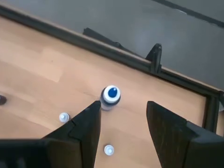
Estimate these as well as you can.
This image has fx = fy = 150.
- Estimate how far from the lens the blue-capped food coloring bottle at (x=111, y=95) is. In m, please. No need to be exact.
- The camera is 0.24 m from the blue-capped food coloring bottle at (x=111, y=95).
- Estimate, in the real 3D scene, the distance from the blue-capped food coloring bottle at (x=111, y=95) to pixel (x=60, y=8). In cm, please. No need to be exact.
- Looks like 145 cm.
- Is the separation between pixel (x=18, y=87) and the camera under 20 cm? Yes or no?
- no
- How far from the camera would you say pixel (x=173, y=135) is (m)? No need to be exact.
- Close to 0.07 m.
